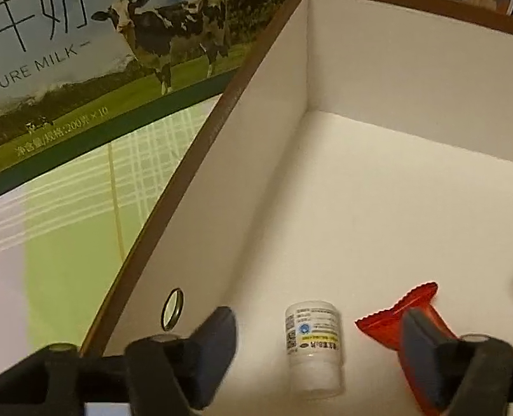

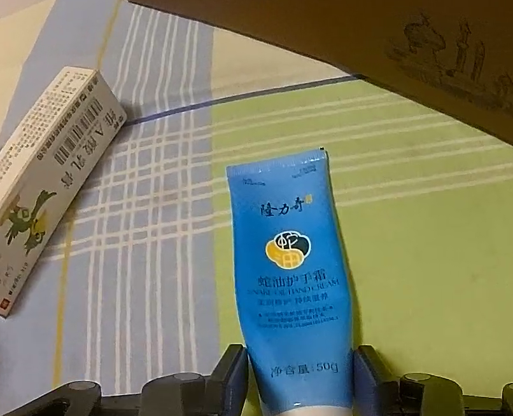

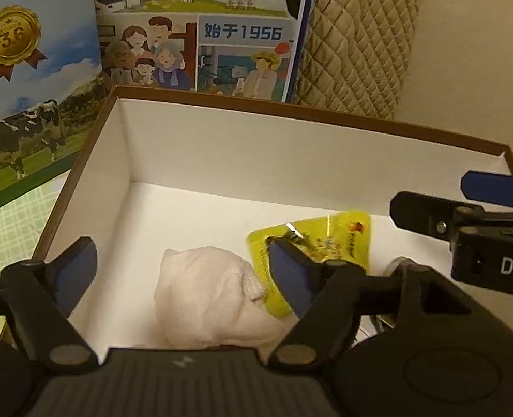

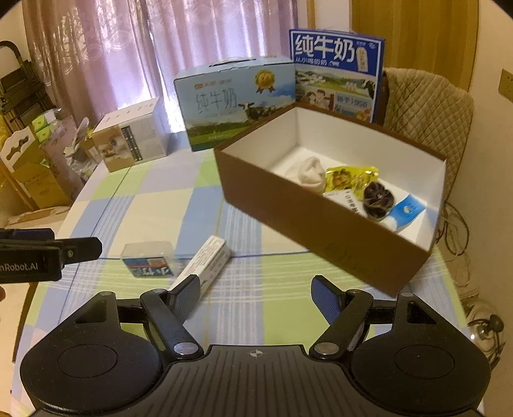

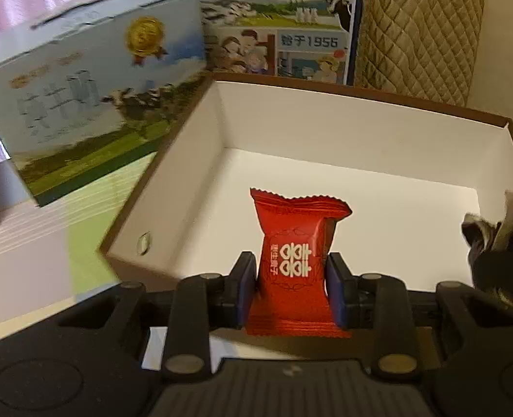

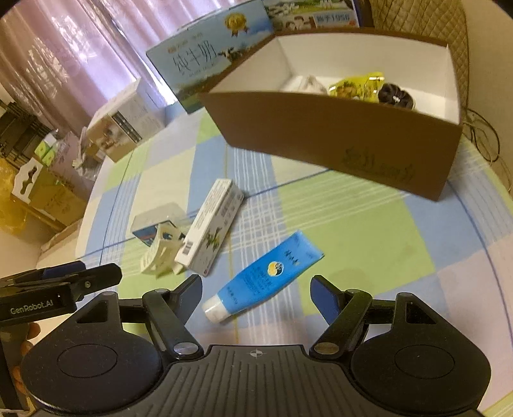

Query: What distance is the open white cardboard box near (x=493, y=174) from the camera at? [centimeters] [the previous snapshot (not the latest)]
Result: Somewhere near 35.5 cm.
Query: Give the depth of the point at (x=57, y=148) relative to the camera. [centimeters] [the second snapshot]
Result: 21.8 cm or so.
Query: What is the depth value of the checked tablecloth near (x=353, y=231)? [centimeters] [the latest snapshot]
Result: It's 25.6 cm away.
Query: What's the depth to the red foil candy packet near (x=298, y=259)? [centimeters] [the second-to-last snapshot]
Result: About 14.3 cm from the camera.
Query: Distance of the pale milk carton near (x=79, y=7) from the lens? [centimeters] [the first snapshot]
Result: I'd estimate 25.8 cm.
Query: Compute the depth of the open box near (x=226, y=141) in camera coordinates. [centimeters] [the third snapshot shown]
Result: I'd say 30.7 cm.
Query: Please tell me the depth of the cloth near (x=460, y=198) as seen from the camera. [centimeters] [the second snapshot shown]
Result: Close to 19.3 cm.
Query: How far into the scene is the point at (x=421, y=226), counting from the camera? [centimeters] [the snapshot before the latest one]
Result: Roughly 38.3 cm from the viewpoint.
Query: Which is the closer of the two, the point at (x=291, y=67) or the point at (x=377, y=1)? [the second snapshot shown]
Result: The point at (x=377, y=1), I think.
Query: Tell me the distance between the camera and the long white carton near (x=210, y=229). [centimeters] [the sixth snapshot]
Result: The depth is 29.2 cm.
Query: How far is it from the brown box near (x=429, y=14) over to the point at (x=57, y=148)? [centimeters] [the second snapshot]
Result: approx 17.8 cm
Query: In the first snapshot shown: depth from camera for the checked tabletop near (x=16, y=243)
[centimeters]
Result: About 30.9 cm from the camera.
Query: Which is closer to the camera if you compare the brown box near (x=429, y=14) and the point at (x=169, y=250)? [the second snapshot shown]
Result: Going with the brown box near (x=429, y=14).
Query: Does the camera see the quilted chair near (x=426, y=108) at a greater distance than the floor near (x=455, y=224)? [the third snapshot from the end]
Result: nope
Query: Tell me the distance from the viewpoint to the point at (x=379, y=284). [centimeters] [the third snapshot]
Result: The depth is 9.6 cm.
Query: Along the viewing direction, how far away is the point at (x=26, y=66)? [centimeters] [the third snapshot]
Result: Estimated at 24.1 cm.
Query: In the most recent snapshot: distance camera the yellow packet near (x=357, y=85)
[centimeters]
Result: Around 34.8 cm.
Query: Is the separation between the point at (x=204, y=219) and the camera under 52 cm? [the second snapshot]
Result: yep
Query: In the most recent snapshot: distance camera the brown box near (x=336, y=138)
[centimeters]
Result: 24.8 cm from the camera.
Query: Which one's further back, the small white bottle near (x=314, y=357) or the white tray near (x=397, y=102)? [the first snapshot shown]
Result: Farther: the white tray
